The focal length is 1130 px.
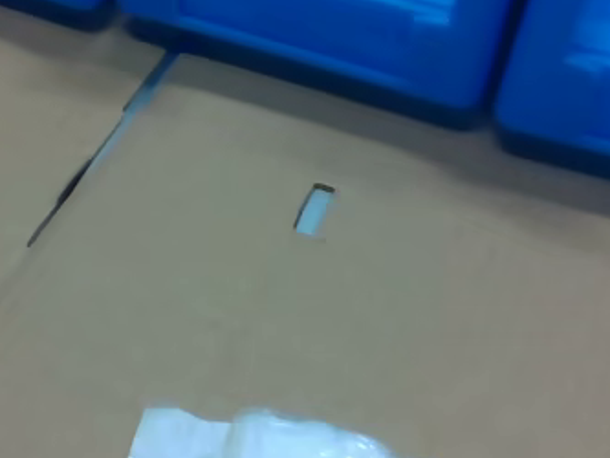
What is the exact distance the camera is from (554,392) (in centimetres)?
36.0

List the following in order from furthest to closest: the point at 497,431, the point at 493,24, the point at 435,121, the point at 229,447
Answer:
the point at 435,121 > the point at 493,24 > the point at 497,431 > the point at 229,447

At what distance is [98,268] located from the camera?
0.374m

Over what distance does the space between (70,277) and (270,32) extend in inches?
5.16

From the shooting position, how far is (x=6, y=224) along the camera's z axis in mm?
383

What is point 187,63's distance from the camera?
0.462 metres

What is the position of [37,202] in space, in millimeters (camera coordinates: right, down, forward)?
(-94, -9, 393)

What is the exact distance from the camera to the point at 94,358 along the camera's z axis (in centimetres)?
34.6

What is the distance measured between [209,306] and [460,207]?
4.18 inches

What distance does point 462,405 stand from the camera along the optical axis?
35.2cm

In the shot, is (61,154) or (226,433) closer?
(226,433)

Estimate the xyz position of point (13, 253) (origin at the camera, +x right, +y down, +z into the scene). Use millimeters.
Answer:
(-98, 8, 374)

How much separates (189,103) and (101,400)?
149 mm

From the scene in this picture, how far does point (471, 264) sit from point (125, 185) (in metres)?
0.126

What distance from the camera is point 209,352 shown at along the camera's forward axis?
354 mm

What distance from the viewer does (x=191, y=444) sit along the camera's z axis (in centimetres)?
32.4

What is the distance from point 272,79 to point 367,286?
0.116 m

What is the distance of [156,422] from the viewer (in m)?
0.328

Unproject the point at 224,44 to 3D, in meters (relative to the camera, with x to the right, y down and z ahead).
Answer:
(-0.034, -0.077, 0.473)

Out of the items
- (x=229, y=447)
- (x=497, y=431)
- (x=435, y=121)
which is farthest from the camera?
(x=435, y=121)

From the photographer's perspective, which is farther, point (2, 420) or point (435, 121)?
point (435, 121)

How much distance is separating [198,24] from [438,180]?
0.112 meters
